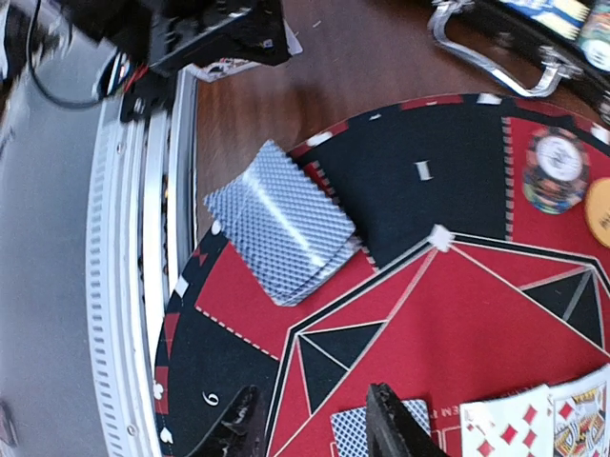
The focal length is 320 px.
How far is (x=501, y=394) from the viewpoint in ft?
0.52

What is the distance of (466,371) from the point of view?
16.8 centimetres

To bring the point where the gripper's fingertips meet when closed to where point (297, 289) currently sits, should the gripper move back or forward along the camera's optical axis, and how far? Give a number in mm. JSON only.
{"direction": "forward", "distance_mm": 96}

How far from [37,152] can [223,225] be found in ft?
1.30

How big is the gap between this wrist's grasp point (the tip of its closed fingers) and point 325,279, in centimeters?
10.7

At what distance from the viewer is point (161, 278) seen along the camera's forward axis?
0.808 ft

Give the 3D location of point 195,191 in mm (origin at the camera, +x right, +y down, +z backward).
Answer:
(-92, -27, -251)

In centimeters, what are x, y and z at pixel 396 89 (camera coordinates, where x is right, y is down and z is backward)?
(6.4, -10.0, -21.7)

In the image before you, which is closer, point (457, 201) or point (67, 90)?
point (457, 201)

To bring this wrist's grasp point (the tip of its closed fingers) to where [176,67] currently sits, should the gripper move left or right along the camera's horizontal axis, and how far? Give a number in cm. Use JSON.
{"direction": "left", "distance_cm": 6.7}

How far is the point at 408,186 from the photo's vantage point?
0.658ft

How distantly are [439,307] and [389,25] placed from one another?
0.22 meters

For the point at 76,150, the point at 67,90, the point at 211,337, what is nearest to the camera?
the point at 211,337

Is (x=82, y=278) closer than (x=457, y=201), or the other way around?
(x=457, y=201)

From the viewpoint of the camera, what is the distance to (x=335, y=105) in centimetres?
22.9

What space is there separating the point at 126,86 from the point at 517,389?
43.8 cm

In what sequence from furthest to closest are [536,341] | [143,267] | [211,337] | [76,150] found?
1. [76,150]
2. [143,267]
3. [211,337]
4. [536,341]

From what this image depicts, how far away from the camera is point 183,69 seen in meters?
0.29

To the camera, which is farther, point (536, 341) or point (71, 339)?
point (71, 339)

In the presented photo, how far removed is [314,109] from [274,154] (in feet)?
0.19

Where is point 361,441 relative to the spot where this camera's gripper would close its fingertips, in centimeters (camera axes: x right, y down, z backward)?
(3.2, 8.4, -8.3)

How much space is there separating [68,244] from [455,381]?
383 mm

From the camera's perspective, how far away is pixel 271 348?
20.6 centimetres

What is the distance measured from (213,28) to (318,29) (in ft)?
0.53

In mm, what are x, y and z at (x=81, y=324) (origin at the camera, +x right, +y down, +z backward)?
(-232, 101, -264)

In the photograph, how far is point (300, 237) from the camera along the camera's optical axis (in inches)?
7.39

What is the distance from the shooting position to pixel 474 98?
0.647ft
